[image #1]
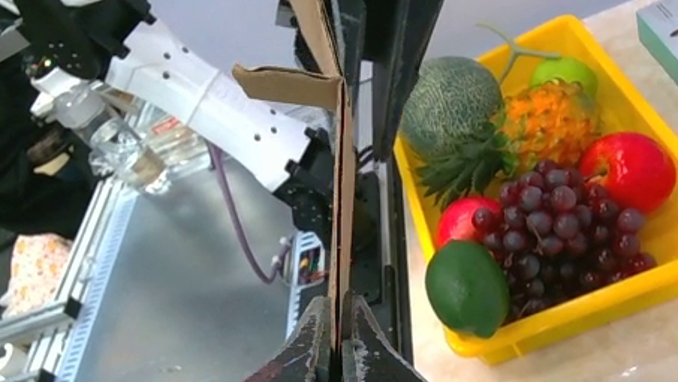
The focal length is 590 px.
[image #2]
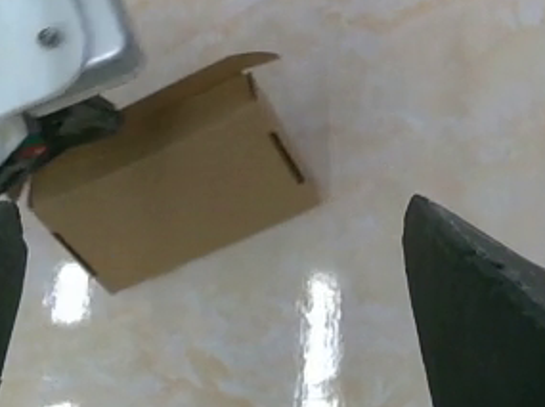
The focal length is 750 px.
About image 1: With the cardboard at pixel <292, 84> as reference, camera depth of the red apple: farther.
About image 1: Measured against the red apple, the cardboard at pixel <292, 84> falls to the left in the image.
